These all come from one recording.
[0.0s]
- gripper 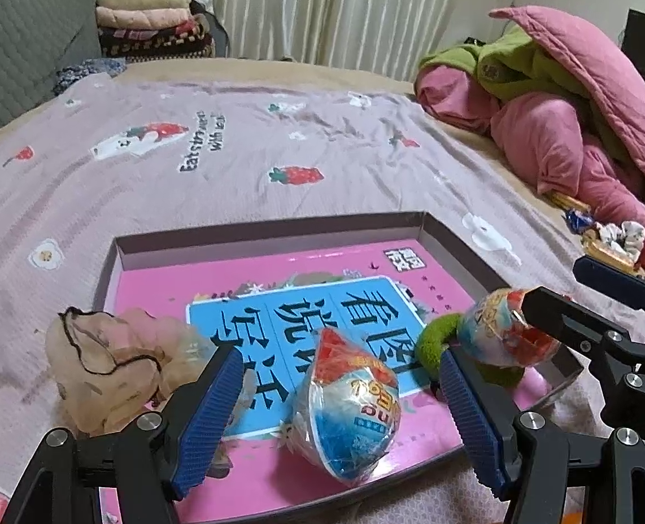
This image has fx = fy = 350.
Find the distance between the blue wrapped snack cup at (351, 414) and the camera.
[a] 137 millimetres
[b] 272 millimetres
a
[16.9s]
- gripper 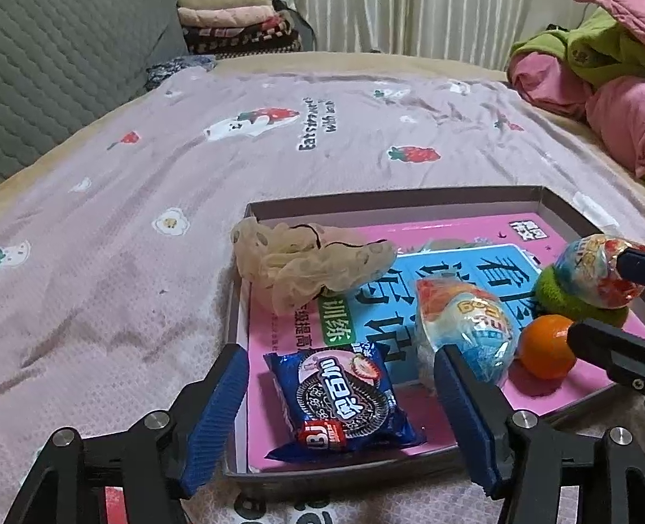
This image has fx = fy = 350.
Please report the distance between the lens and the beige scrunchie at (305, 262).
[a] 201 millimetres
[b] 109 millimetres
a
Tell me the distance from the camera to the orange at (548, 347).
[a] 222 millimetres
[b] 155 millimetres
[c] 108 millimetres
b
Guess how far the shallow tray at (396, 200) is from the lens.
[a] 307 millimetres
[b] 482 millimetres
a
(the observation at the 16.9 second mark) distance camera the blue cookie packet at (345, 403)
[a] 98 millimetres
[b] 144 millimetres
b
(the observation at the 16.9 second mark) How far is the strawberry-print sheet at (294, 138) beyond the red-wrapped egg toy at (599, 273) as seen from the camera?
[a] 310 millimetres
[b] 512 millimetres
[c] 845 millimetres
a
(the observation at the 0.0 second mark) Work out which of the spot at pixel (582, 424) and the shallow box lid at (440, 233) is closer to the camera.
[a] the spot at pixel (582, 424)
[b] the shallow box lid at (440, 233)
a
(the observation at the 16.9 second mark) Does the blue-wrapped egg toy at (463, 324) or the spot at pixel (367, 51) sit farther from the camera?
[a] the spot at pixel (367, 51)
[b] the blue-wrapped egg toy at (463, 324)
a
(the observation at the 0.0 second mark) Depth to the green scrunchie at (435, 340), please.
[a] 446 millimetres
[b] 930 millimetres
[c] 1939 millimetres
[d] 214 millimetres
d
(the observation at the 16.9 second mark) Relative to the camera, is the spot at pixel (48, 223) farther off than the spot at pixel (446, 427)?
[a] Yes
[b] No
a
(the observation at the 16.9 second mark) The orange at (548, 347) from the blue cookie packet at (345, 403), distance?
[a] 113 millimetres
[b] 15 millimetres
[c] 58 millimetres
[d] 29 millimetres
a
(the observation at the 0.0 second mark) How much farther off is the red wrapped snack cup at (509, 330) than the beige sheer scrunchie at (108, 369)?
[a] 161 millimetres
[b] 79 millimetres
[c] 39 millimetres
c
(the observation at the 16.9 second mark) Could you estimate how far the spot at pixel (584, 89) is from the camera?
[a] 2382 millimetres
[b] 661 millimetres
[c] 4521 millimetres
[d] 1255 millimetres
b
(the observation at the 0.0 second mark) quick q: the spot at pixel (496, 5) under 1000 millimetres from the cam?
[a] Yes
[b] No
b
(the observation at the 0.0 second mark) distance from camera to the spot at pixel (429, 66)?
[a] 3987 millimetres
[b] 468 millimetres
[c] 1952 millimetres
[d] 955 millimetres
d
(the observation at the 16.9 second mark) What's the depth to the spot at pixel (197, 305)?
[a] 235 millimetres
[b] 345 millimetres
a
